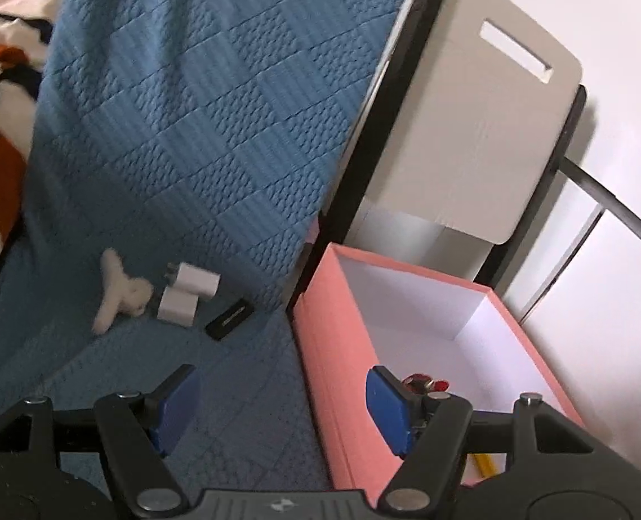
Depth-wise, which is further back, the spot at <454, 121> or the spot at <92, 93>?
spot at <454, 121>
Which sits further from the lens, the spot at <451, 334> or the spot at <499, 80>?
spot at <451, 334>
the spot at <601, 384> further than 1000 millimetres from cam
No
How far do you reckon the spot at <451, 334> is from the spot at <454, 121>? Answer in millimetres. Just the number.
362
